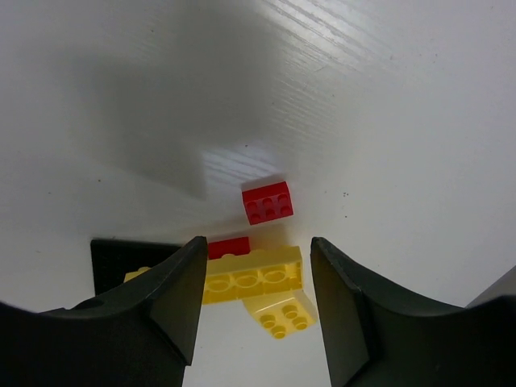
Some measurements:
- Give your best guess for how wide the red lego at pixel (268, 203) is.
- 0.9 inches.
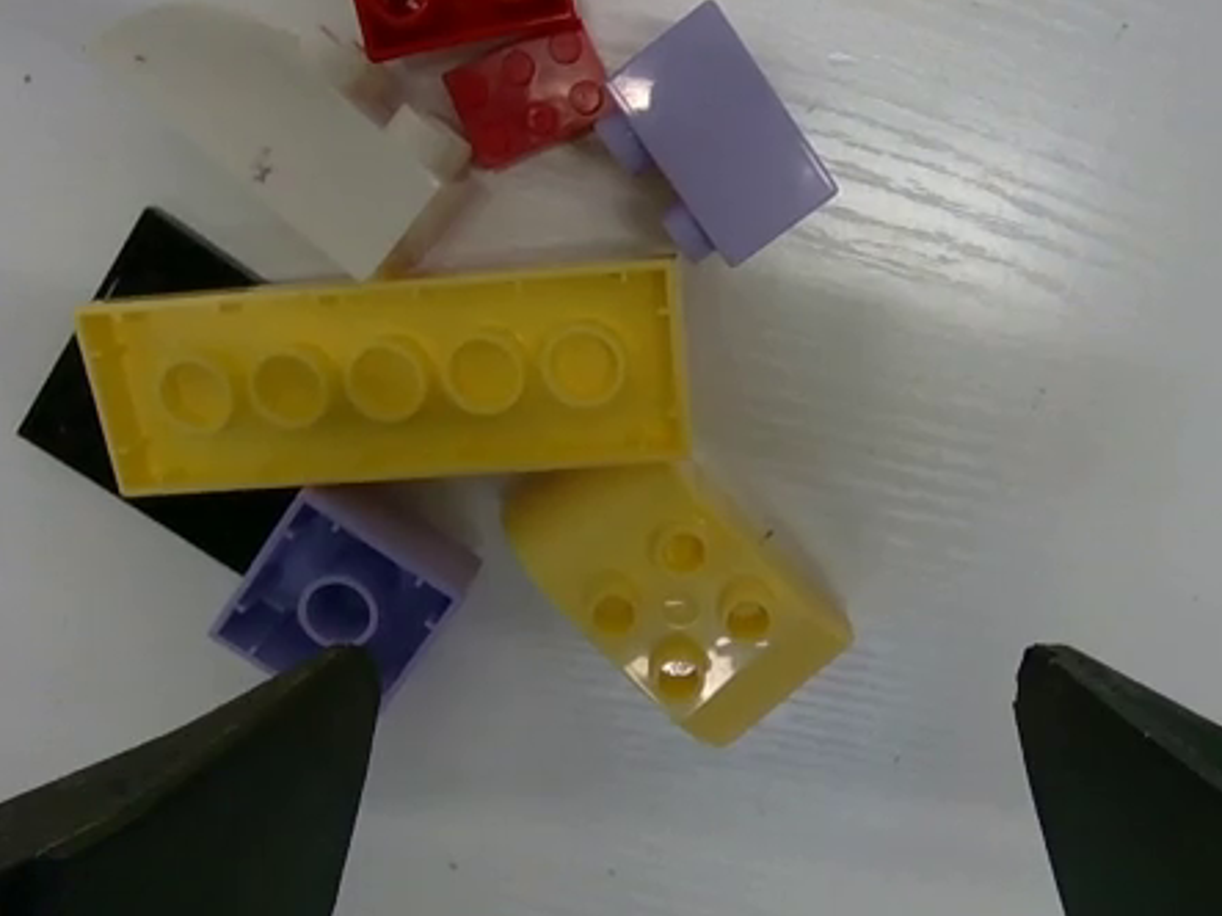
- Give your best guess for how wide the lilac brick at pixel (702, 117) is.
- 0.7 inches.
